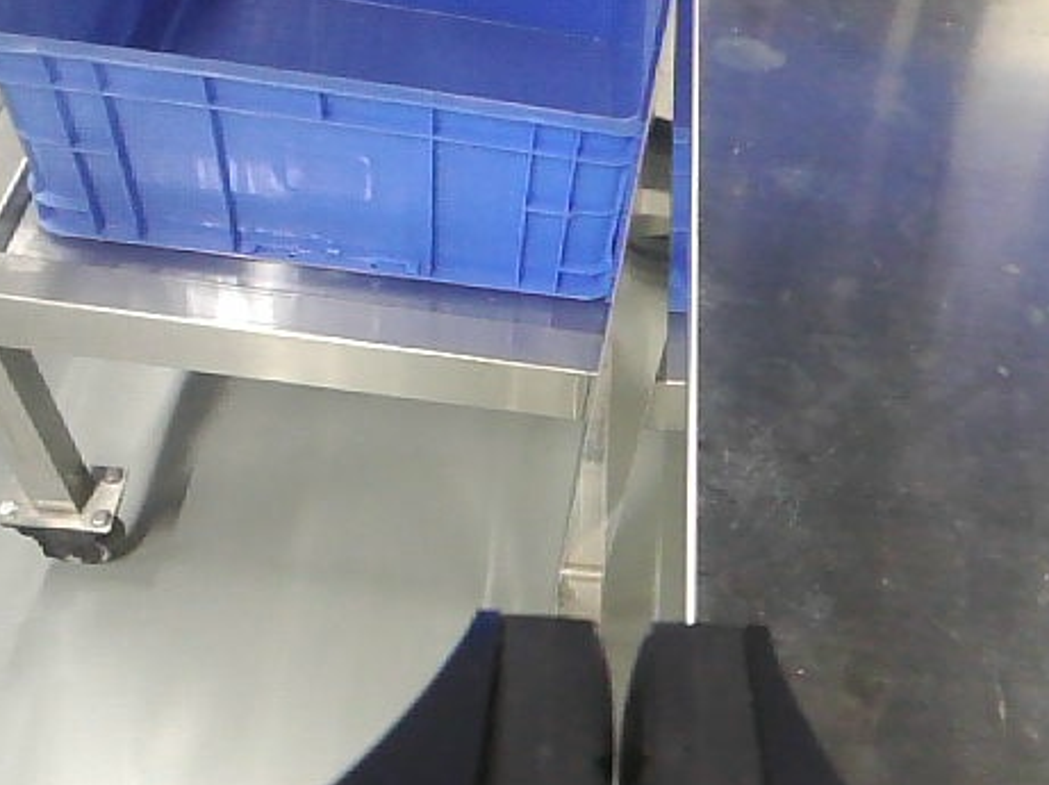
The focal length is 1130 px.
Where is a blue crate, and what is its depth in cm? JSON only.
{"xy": [408, 114], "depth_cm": 70.2}
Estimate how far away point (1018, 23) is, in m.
0.397
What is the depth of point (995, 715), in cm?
23.7
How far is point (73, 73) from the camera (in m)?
0.684
